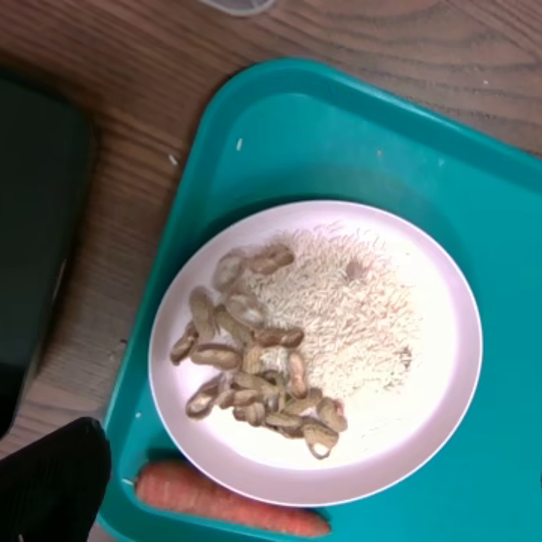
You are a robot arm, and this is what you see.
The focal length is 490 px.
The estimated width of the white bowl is 185 mm.
